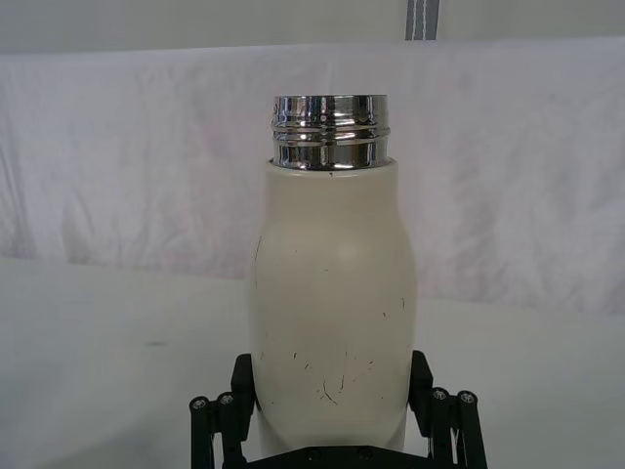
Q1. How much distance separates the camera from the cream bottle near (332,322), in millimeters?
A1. Around 130 mm

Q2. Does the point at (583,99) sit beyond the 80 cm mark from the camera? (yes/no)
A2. No

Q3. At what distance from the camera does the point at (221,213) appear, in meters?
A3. Around 0.587 m

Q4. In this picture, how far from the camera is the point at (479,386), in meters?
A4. Around 0.333 m

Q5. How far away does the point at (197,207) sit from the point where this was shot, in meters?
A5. Around 0.592 m

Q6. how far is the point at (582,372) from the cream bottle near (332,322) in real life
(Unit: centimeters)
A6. Around 33.7 cm

